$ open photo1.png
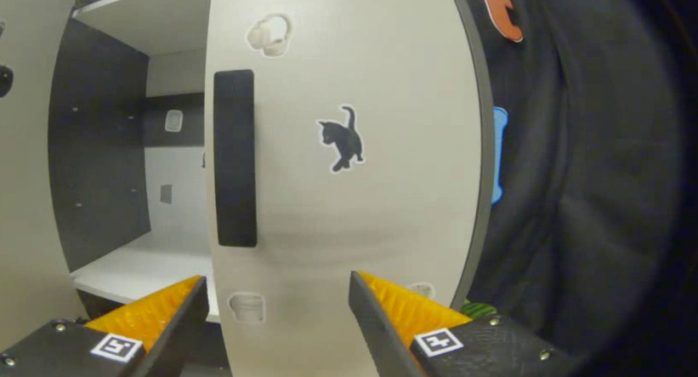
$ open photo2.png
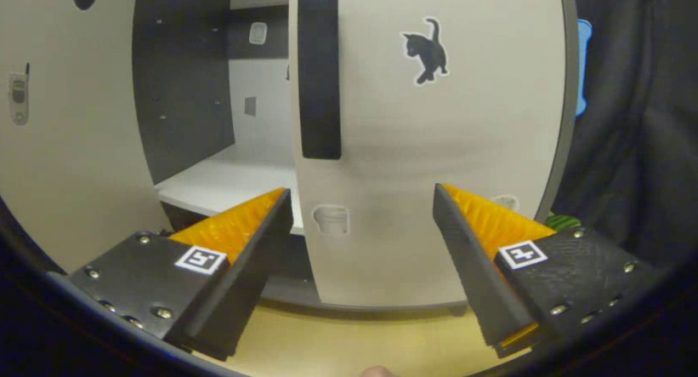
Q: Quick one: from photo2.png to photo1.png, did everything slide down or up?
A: Down
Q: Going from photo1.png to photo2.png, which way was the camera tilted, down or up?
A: Down
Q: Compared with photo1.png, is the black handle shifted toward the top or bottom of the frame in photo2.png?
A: Top
